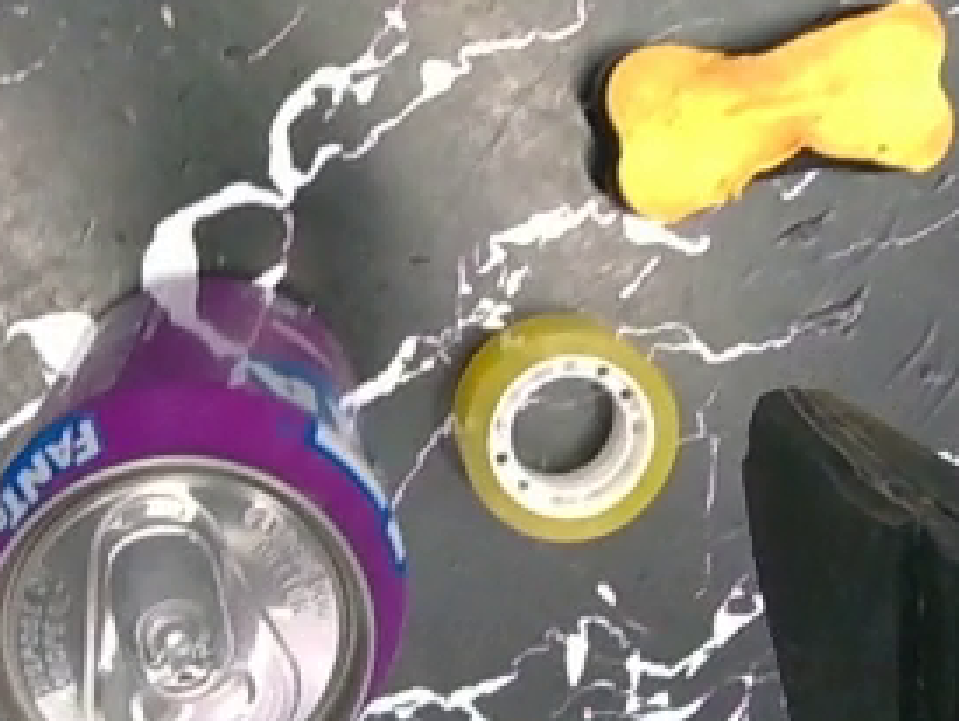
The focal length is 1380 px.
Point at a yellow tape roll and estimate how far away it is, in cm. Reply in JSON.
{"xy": [572, 505], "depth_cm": 29.7}
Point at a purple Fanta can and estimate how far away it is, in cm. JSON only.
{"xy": [190, 607], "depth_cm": 18.7}
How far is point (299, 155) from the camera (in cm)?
29.4
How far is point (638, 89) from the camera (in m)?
0.28
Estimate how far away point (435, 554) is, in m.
0.31
